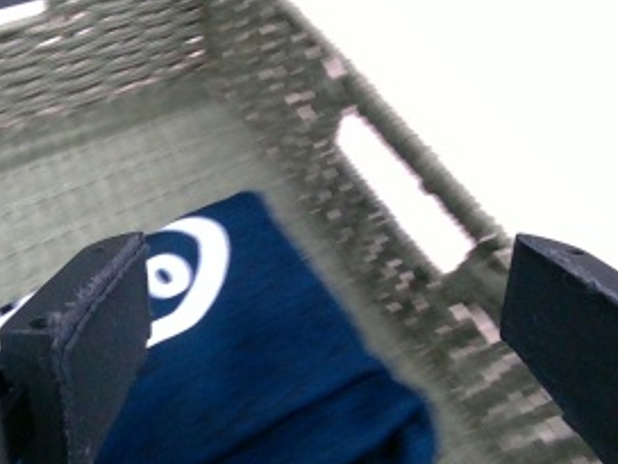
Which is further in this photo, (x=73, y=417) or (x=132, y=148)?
(x=132, y=148)

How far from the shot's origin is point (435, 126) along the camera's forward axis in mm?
355

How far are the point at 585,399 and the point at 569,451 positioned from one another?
13.0 centimetres

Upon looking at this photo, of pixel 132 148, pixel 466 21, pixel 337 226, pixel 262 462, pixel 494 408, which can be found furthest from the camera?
pixel 466 21

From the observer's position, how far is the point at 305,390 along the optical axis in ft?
0.578

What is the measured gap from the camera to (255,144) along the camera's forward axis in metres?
0.317

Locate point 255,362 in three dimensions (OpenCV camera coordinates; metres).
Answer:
(-0.020, 0.049, 0.184)

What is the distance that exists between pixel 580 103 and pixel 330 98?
0.875 feet

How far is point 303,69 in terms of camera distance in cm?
22.8

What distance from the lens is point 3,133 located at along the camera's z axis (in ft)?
0.973

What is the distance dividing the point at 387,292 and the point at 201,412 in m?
0.119

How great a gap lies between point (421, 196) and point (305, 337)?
0.158m

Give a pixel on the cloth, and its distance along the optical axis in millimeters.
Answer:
(257, 369), 181 millimeters

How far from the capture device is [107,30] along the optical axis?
287mm

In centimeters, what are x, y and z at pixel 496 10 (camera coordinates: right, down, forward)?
(16.5, -19.6, 44.3)

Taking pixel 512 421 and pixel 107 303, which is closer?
pixel 107 303

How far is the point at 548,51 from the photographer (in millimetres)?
420

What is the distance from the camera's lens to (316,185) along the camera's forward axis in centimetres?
27.1
